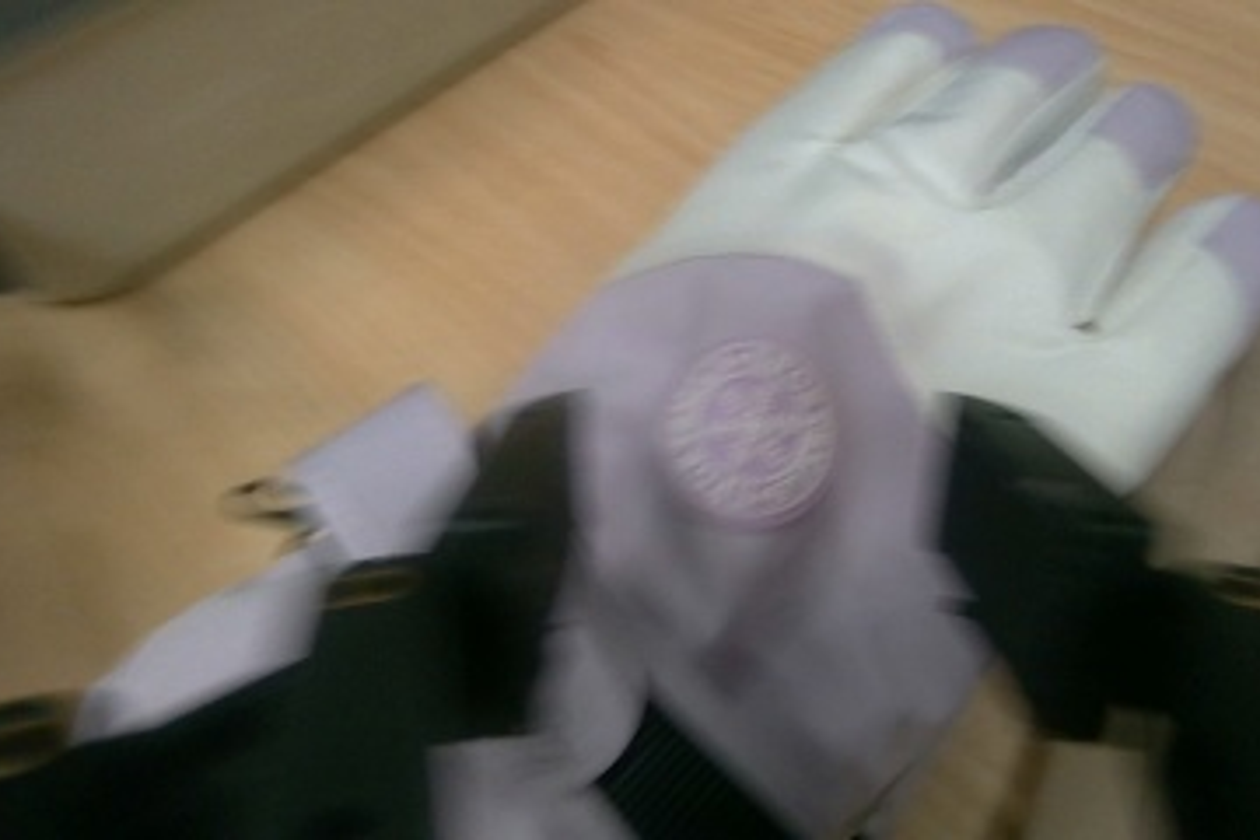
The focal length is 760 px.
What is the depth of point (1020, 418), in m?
0.090
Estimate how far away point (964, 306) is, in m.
0.114
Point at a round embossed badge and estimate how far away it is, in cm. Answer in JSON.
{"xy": [750, 414], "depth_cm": 9.8}
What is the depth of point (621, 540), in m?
0.095
